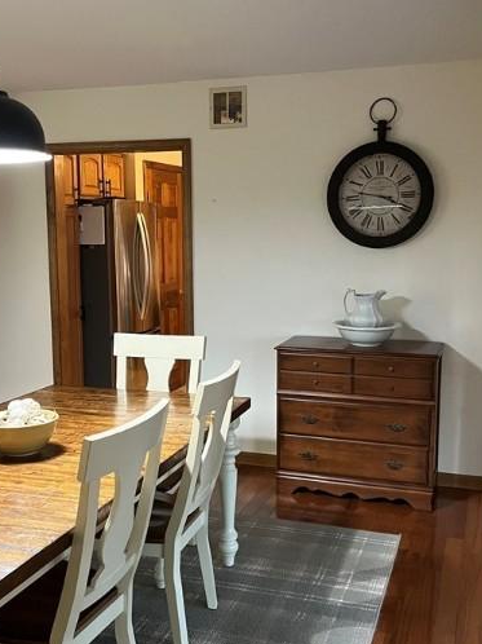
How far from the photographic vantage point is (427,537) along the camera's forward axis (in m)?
3.57

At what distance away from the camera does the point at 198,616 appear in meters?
2.80

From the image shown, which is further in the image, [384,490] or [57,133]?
[57,133]

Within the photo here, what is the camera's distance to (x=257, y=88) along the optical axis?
14.4 feet

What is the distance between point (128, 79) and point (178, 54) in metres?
0.72

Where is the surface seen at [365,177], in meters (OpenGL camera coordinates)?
(0.71, 0.82, -4.22)

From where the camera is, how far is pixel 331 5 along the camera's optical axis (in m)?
3.00

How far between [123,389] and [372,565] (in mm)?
1381

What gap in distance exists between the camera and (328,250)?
14.3 feet

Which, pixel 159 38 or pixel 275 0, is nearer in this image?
pixel 275 0

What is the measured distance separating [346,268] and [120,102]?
1.78 meters

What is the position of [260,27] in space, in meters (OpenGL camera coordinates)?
(0.09, 1.32, -3.32)

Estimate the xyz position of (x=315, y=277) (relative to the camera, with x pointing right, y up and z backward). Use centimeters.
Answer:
(45, 27, -441)

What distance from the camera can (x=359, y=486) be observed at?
4.00 metres

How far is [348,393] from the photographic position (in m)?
3.99

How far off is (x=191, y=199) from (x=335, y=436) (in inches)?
67.8

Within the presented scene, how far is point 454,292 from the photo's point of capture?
4.16 meters

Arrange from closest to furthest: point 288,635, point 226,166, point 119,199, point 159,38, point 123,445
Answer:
point 123,445, point 288,635, point 159,38, point 226,166, point 119,199

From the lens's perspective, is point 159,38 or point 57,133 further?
point 57,133

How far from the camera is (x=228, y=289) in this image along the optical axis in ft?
15.1

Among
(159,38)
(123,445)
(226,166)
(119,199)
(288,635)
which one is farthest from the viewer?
(119,199)

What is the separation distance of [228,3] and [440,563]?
101 inches

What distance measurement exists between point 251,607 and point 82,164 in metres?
3.77
